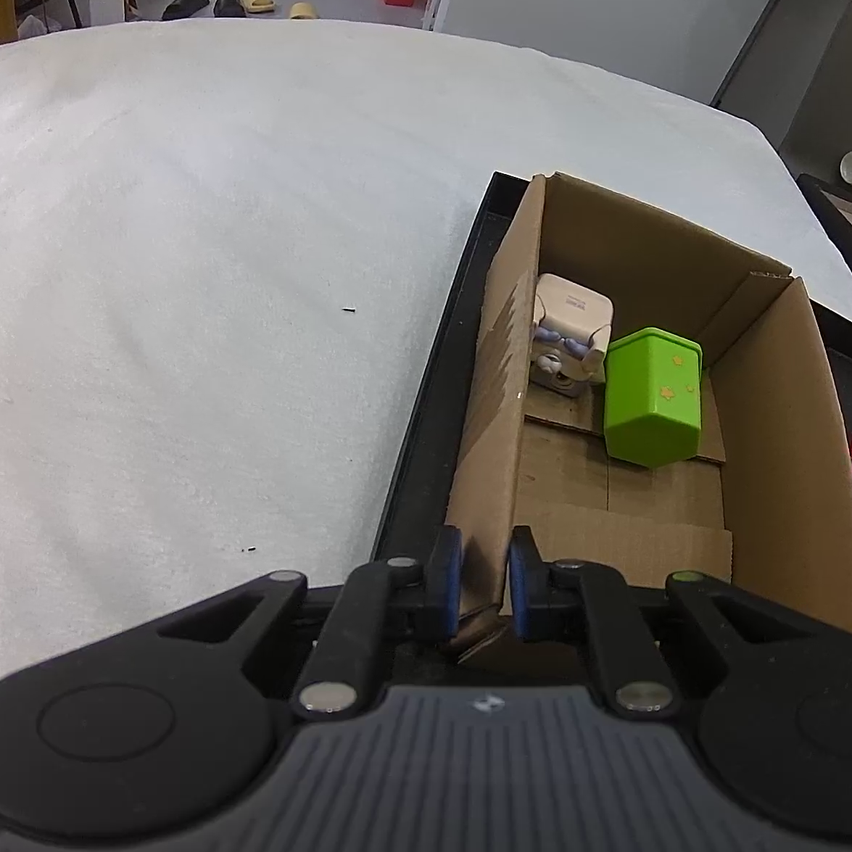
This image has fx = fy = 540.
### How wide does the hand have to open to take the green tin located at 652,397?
Probably around 4.5cm.

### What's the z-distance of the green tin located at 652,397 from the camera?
22.8cm.

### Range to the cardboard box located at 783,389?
Approximately 23.2cm.

